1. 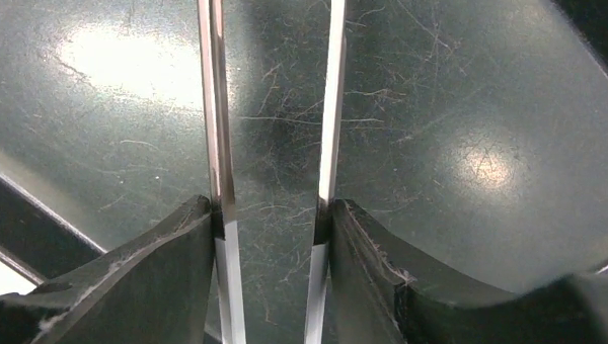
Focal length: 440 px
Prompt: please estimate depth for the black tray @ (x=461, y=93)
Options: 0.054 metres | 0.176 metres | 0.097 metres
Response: 0.176 metres

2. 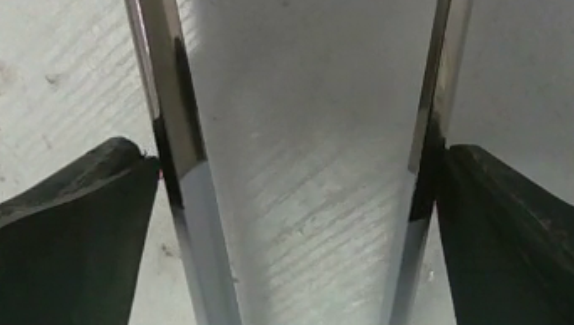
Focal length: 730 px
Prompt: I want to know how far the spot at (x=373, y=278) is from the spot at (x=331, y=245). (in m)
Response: 0.013 metres

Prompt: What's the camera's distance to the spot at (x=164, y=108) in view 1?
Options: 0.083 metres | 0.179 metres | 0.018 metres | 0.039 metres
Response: 0.179 metres

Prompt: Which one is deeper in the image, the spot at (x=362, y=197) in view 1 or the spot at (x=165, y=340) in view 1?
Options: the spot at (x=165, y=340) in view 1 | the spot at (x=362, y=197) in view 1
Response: the spot at (x=362, y=197) in view 1

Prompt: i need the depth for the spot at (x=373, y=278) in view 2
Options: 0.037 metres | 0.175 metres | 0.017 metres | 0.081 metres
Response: 0.175 metres

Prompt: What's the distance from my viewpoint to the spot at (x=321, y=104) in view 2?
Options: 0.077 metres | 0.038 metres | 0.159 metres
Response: 0.159 metres

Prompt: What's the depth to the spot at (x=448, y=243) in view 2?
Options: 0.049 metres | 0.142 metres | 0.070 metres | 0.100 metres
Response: 0.142 metres

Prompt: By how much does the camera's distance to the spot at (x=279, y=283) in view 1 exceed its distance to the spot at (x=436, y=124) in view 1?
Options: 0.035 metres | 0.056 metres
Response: 0.035 metres

